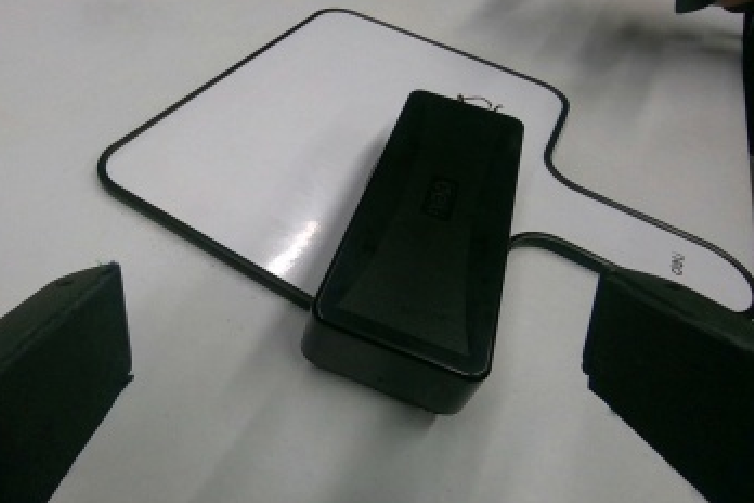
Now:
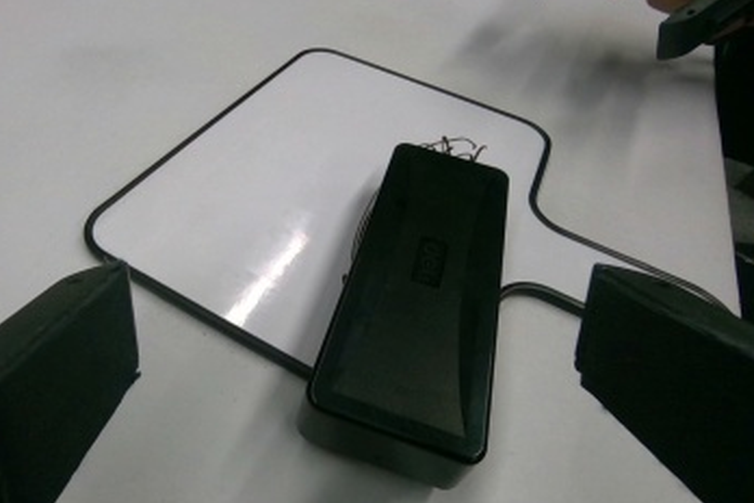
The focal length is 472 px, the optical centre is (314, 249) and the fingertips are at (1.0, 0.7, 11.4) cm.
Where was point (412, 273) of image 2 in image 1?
[422, 207]
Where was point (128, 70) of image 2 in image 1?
[146, 22]
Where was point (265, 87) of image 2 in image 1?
[282, 42]
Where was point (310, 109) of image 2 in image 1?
[326, 64]
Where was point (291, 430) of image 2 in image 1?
[295, 356]
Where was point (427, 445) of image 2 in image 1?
[431, 362]
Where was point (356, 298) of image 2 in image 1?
[365, 226]
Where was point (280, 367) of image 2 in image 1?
[287, 300]
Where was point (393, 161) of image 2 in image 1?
[406, 107]
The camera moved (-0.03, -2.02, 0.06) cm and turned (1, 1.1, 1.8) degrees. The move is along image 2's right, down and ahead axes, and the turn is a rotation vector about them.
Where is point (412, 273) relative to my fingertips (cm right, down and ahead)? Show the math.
In image 1: (422, 207)
Lens distortion: small
Corrected for the turn = (422, 207) rotated by (-1, -1.1, -1.8) degrees = (411, 212)
Parallax in y = 212 - 273 = -61 px
Pixels from centre = 212 - 249 = -37 px
Depth = (focal length × move down - pixels from centre × move ahead) / parallax = (472 × (-2.02) - (-37) × 0.06) / (-61) = (-953.44 - (-2.22)) / (-61) = -951.22 / (-61) = 15.6 cm
Right of the camera = (x - centre x) × depth / focal length = (412 - 314) × 15.6 / 472 = 3.2 cm
Down from the camera = (y - centre y) × depth / focal length = (273 - 249) × 15.6 / 472 = 0.8 cm
Offset = (right, down, depth) - fingertips = (3.2, 0.8, 15.6) - (1.0, 0.7, 11.4) = (2.2, 0.1, 4.2) cm
Between the fingers? no
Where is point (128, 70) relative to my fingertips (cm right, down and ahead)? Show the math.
In image 1: (146, 22)
Lens distortion: small
Corrected for the turn = (146, 22) rotated by (-1, -1.1, -1.8) degrees = (130, 36)
Parallax in y = 36 - 70 = -34 px
Pixels from centre = 36 - 249 = -213 px
Depth = (focal length × move down - pixels from centre × move ahead) / parallax = (472 × (-2.02) - (-213) × 0.06) / (-34) = (-953.44 - (-12.78)) / (-34) = -940.66 / (-34) = 27.7 cm
Right of the camera = (x - centre x) × depth / focal length = (128 - 314) × 27.7 / 472 = -10.9 cm
Down from the camera = (y - centre y) × depth / focal length = (70 - 249) × 27.7 / 472 = -10.5 cm
Offset = (right, down, depth) - fingertips = (-10.9, -10.5, 27.7) - (1.0, 0.7, 11.4) = (-11.9, -11.2, 16.3) cm
Between the fingers? no
